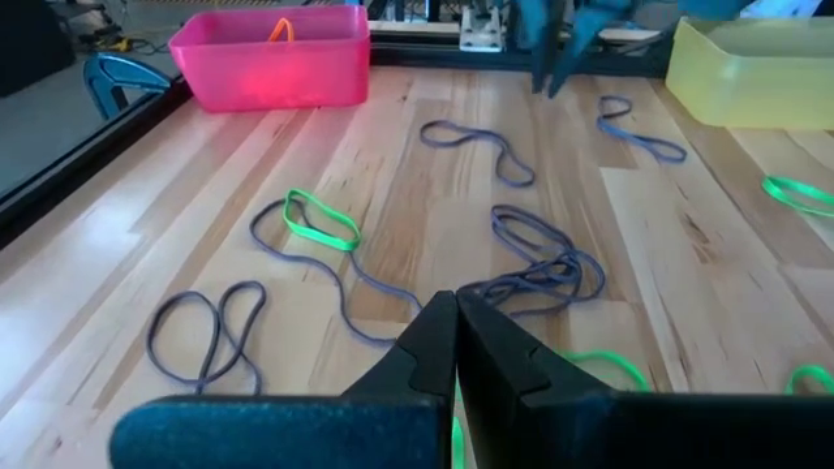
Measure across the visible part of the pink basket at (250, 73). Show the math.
True span ≈ 17.6 cm
Edge pixels: (176, 63), (369, 54)
Span in the image = √((369 - 176)² + (63 - 54)²) = 193 px
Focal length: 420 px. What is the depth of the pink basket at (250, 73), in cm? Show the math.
Distance from the camera = focal length · true span / span in the image = 420 · 17.6 / 193 = 38.3 cm
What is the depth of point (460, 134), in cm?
38.8
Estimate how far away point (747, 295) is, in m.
0.24
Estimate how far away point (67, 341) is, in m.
0.22
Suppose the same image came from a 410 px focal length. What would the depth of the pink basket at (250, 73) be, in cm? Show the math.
Distance from the camera = focal length · true span / span in the image = 410 · 17.6 / 193 = 37.4 cm
